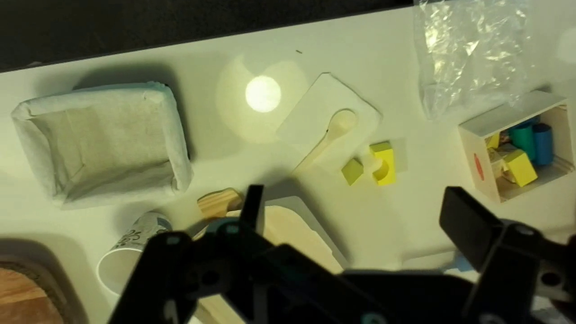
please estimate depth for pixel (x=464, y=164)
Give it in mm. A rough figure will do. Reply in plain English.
That's 555 millimeters.
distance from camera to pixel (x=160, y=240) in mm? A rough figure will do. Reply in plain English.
Depth: 106 millimeters.
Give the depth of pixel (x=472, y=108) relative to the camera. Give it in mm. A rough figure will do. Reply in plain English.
514 millimeters from the camera.
